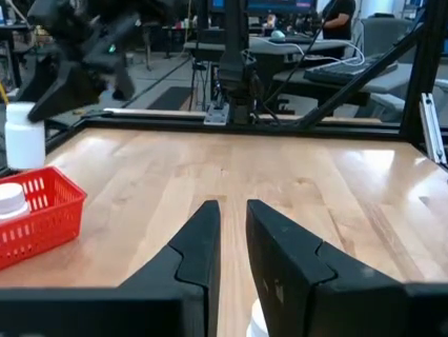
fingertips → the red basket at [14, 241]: 0.328 meters
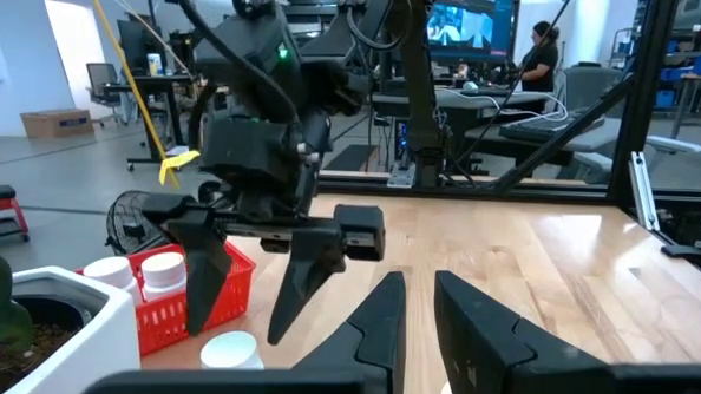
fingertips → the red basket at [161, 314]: 0.324 meters
